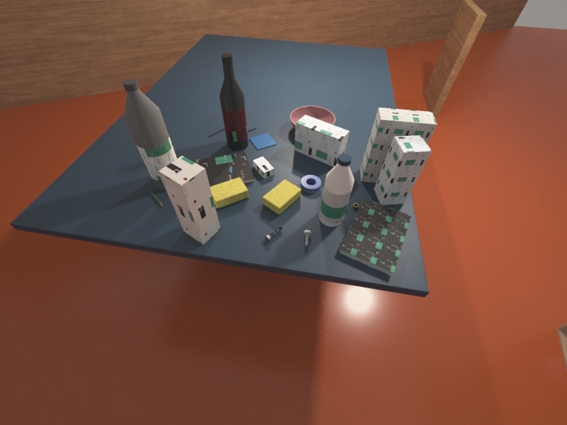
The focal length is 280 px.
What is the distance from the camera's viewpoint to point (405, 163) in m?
0.706

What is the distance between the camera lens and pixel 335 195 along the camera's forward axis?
677 millimetres

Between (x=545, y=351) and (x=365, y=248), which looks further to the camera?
(x=545, y=351)

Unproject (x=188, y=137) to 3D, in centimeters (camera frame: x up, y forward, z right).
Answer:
(27.8, 102.6, -35.2)

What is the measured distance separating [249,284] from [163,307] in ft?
1.276

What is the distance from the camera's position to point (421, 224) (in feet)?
5.127

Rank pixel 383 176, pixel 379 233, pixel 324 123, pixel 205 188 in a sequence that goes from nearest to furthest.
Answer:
pixel 205 188, pixel 379 233, pixel 383 176, pixel 324 123

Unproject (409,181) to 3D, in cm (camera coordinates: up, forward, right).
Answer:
(8.5, 75.9, 34.6)

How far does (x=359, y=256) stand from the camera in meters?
0.686

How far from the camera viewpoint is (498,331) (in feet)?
3.899

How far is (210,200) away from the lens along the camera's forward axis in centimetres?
66.0

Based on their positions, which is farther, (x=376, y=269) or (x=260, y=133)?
(x=260, y=133)

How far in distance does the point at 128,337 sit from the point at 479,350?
1452 millimetres

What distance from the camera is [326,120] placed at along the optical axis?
1.077m

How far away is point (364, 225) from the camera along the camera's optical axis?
0.748 metres

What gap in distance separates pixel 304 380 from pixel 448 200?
1.330 metres

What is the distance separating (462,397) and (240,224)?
1.060 metres
